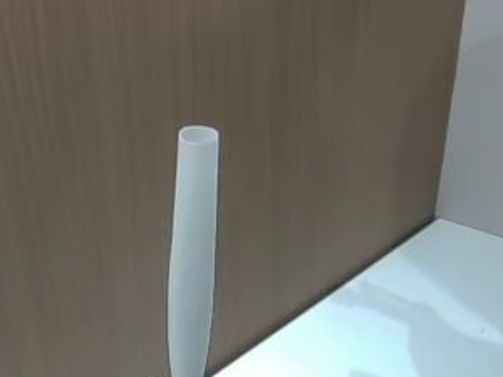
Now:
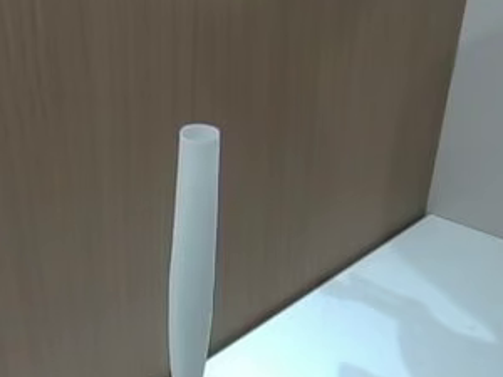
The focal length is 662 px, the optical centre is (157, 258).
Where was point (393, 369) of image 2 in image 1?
[404, 374]
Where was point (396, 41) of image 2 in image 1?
[395, 51]
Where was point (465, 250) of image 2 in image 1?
[474, 252]
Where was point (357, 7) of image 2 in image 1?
[354, 21]
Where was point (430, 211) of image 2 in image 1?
[438, 215]
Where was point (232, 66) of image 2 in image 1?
[232, 86]
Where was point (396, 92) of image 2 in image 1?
[398, 101]
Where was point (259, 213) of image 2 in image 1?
[265, 226]
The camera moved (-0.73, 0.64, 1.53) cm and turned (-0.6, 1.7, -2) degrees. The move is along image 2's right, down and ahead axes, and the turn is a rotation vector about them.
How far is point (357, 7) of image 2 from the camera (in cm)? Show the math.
In image 1: (354, 21)
Lens distortion: small
Corrected for the turn = (354, 21) rotated by (0.6, -1.7, 2) degrees = (342, 22)
Parallax in x = 342 - 357 = -15 px
Pixels from centre = 342 - 157 = 185 px
Depth = (focal length * move right - pixels from centre * move ahead) / parallax = (662 * (-0.73) - 185 * 1.53) / (-15) = (-483.26 - 283.05) / (-15) = -766.31 / (-15) = 51.1 cm
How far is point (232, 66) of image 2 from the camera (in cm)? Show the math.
In image 1: (232, 86)
Lens distortion: small
Corrected for the turn = (232, 86) rotated by (0.6, -1.7, 2) degrees = (218, 82)
Parallax in y = 82 - 66 = 16 px
Pixels from centre = 82 - 258 = -176 px
Depth = (focal length * move down - pixels from centre * move ahead) / parallax = (662 * 0.64 - (-176) * 1.53) / 16 = (423.68 - (-269.28)) / 16 = 692.96 / 16 = 43.3 cm
